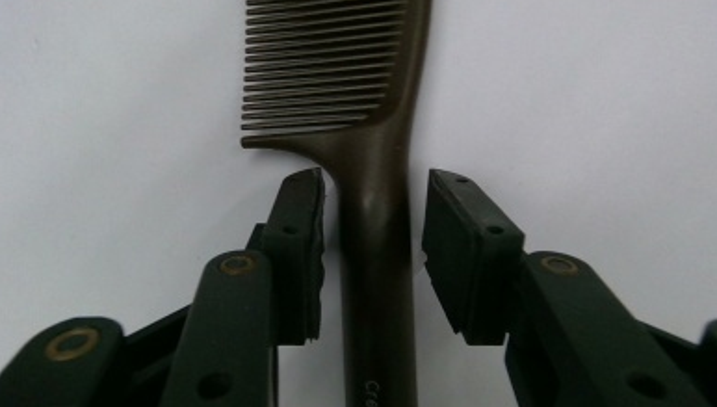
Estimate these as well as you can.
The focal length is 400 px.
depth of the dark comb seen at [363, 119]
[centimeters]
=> 9.3 centimeters.
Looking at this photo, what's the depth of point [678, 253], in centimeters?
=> 10.7 centimeters.
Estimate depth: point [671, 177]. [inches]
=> 4.2 inches.
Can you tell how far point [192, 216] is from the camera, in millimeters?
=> 115 millimeters.
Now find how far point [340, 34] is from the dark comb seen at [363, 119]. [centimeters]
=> 2.2 centimeters.
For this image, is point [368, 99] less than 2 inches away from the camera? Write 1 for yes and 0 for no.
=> 0
